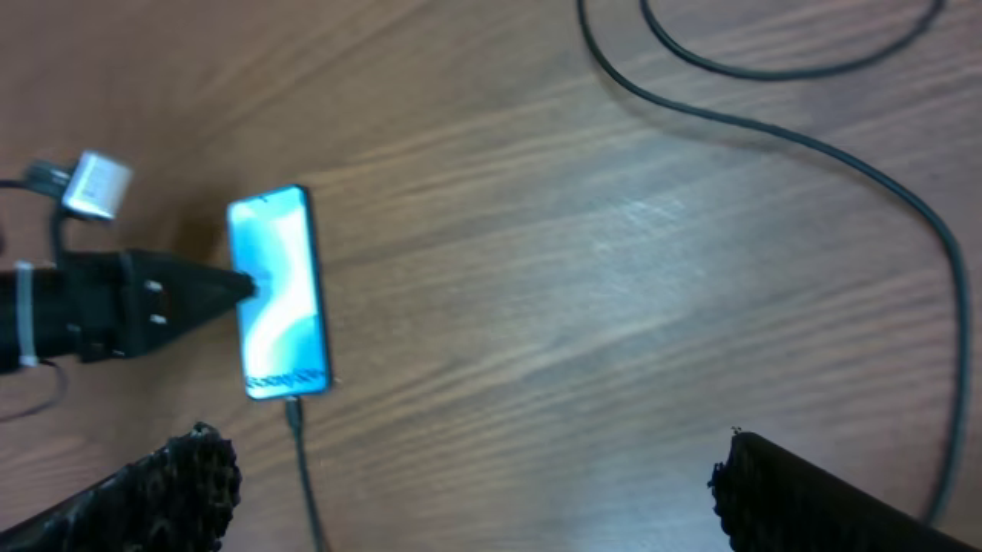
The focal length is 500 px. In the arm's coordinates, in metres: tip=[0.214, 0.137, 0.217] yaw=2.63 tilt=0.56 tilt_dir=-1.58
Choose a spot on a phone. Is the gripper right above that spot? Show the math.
Phone: at (270, 216)
Going straight down, the gripper lands at: (592, 350)
Gap right in the image ≈ -0.247 m
Gap up in the image ≈ 0.094 m
Image right, in the arm's axes = (cos(yaw), sin(yaw)) = (cos(2.63), sin(2.63)) = (-0.872, 0.490)
Image up, in the arm's axes = (-sin(yaw), cos(yaw)) = (-0.490, -0.872)
Move = gap right · image right + gap up · image up = -0.247 · (-0.872, 0.490) + 0.094 · (-0.490, -0.872) = (0.169, -0.203) m
Target = tip + move = (0.214, 0.137) + (0.169, -0.203) = (0.383, -0.066) m
Length of the move = √(0.169² + (-0.203)²) = 0.264 m
Lined up (within 0.02 m)? 0.264 ≥ 0.02, so no
